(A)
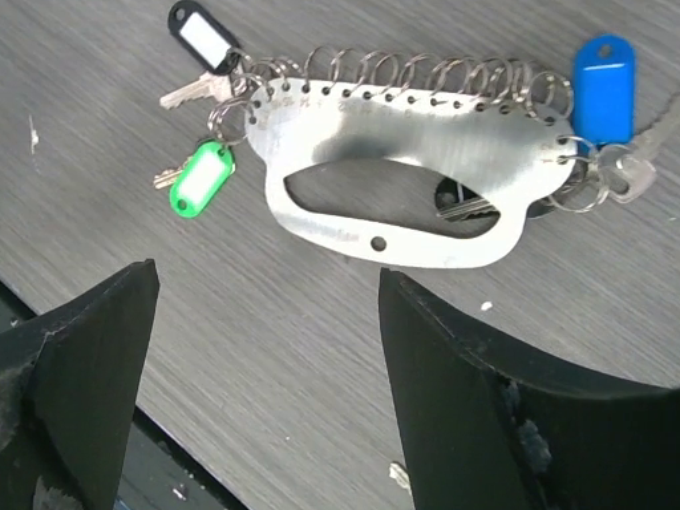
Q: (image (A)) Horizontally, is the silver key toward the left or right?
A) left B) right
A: A
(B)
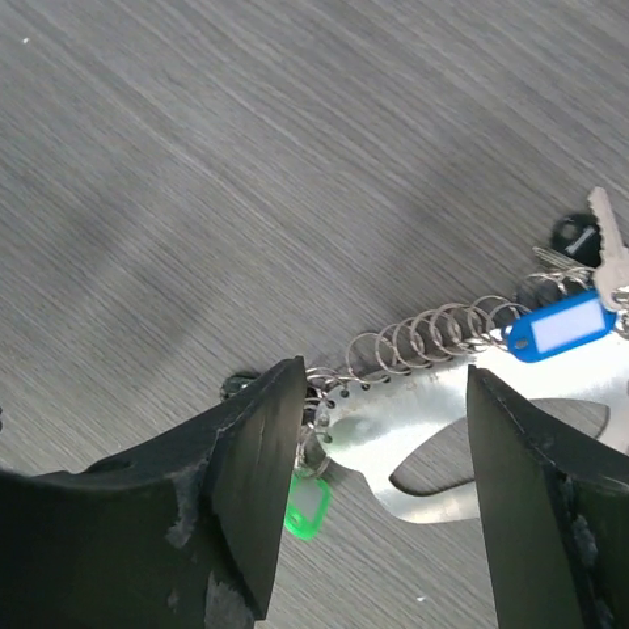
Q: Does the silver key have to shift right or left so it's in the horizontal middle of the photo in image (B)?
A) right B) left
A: B
